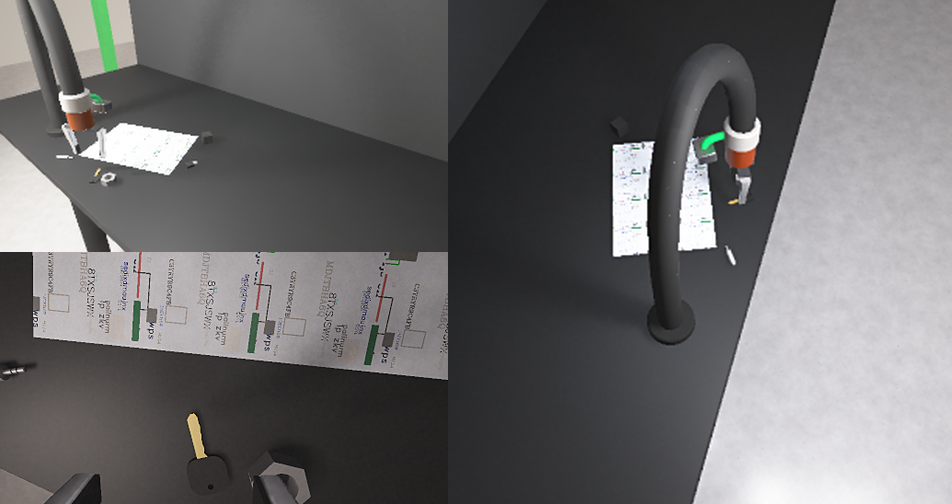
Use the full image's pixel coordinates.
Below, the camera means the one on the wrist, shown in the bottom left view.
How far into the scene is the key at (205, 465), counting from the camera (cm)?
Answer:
16.5 centimetres.
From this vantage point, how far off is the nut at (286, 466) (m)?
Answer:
0.155 metres.
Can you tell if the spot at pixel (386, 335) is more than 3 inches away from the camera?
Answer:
Yes.
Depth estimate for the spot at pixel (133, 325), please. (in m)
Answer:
0.154 metres.
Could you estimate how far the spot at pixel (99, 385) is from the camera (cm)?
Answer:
15.7 centimetres.
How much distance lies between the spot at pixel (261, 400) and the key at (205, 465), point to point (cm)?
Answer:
5.6 centimetres.
